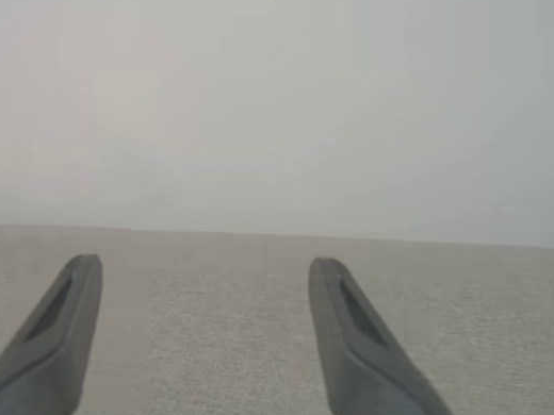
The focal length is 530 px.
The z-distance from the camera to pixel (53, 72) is 0.567 metres.
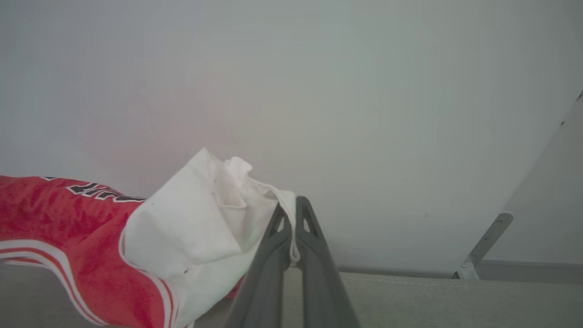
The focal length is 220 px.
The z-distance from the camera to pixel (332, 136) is 0.266 metres.
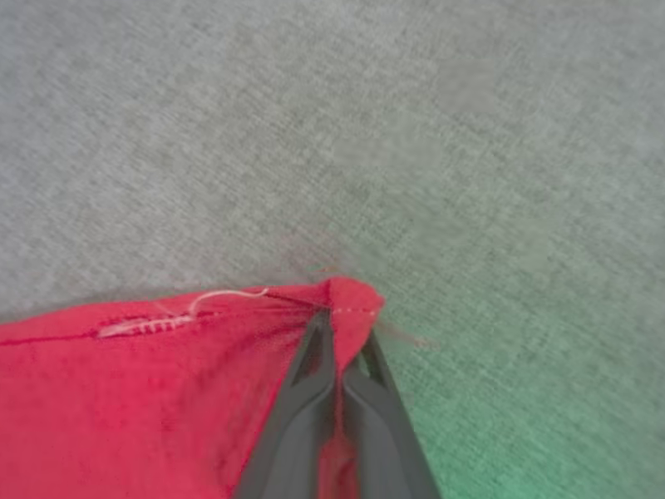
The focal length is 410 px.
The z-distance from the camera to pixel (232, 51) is 0.110 metres.
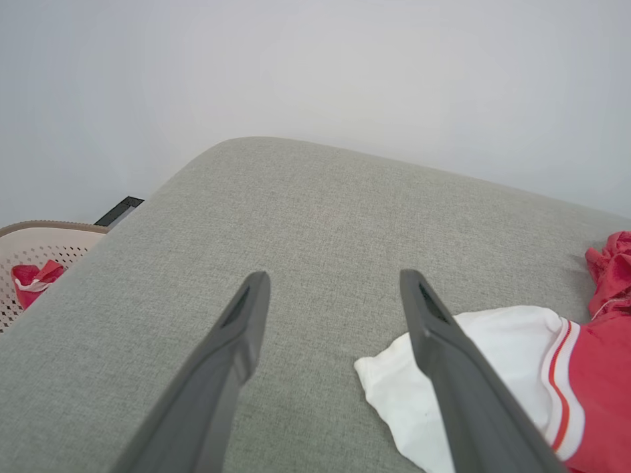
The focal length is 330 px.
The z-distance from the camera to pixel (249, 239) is 0.295 metres.
